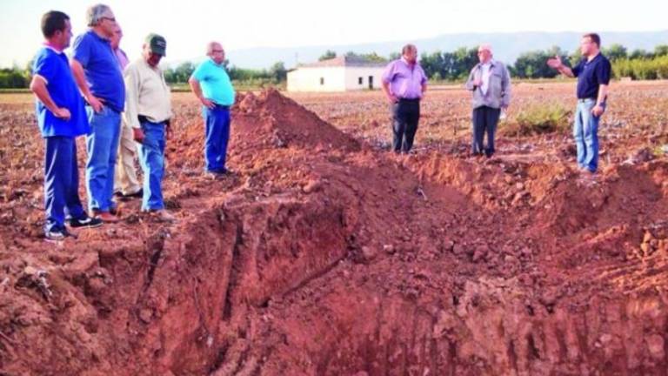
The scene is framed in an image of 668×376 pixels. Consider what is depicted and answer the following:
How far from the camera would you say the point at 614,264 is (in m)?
6.05

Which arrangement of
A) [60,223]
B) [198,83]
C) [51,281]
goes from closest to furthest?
1. [51,281]
2. [60,223]
3. [198,83]

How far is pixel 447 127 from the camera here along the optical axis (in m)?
13.8

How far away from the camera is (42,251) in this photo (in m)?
4.76

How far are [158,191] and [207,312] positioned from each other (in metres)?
1.31

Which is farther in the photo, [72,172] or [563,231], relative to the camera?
[563,231]

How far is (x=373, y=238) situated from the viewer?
641cm

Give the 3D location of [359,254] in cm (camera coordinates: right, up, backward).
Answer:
(24, -63, -626)

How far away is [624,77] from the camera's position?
47.9m

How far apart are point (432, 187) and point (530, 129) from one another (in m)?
5.33

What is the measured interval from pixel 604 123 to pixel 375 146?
5529mm

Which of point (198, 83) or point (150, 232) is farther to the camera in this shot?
point (198, 83)

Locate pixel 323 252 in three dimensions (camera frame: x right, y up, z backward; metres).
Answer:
(-0.09, -0.61, -6.27)

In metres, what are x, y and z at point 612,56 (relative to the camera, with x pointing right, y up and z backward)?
(27.19, 12.85, -64.94)

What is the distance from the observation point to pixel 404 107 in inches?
340

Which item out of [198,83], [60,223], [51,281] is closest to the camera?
[51,281]

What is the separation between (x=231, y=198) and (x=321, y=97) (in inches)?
1299

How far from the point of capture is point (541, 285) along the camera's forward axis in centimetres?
584

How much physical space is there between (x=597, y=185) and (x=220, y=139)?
4051mm

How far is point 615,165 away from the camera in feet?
23.2

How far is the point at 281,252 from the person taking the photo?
5898 mm

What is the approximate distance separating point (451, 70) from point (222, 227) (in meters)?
63.0

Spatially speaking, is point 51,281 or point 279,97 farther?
point 279,97
